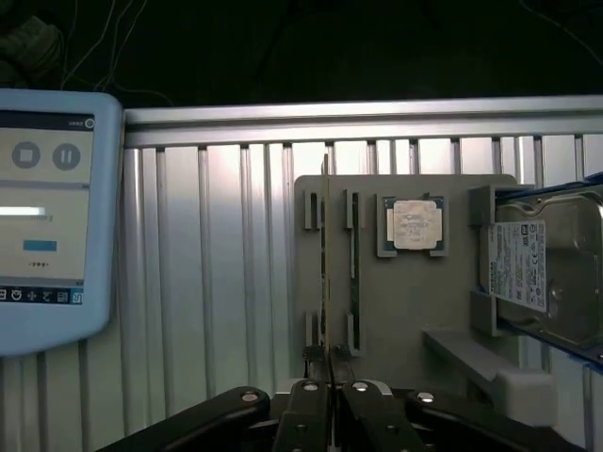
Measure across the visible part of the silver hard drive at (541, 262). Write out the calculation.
Actual size ≈ 10.2 cm
Edge pixels: (541, 190), (541, 338)
Apparent size = 338 - 190 = 148 px
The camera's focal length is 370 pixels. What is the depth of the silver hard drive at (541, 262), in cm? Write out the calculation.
Depth = focal length × actual size / apparent size = 370 × 10.2 / 148 = 25.5 cm
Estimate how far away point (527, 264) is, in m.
0.26
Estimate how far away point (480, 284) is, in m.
0.34
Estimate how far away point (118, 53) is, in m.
1.18
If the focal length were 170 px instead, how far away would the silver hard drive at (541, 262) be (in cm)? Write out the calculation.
Depth = focal length × actual size / apparent size = 170 × 10.2 / 148 = 11.7 cm
